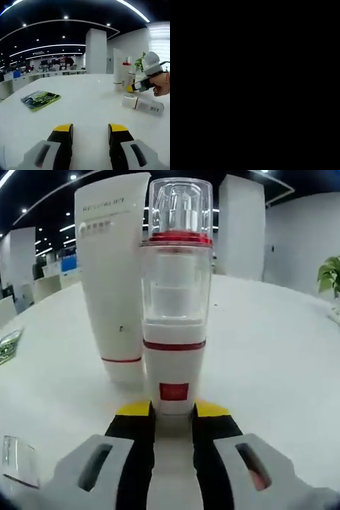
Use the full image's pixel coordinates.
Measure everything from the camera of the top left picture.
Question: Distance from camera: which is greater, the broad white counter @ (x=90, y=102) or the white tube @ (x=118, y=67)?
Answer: It's the white tube.

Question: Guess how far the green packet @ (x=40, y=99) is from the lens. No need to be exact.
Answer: Roughly 21 centimeters from the viewpoint.

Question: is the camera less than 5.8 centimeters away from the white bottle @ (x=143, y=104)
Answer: no

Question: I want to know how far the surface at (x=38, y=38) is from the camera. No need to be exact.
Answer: It's roughly 282 centimeters from the lens.

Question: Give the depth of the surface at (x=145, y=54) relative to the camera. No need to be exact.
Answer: Depth: 73 centimeters.

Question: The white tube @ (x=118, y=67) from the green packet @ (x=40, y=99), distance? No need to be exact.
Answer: I get 33 centimeters.

